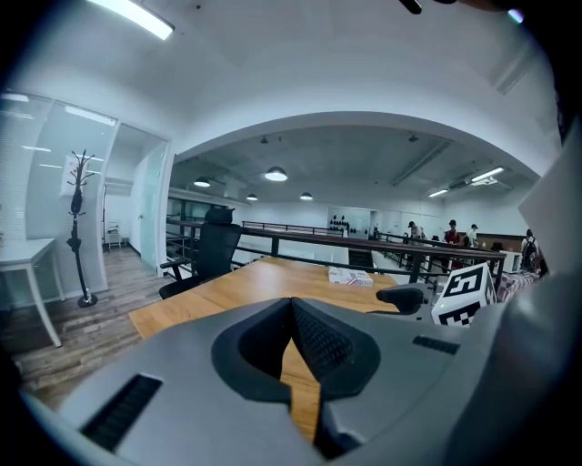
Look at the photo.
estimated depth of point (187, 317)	352 mm
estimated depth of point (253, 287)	647 mm
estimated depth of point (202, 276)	1293 mm
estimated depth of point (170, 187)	4311 mm
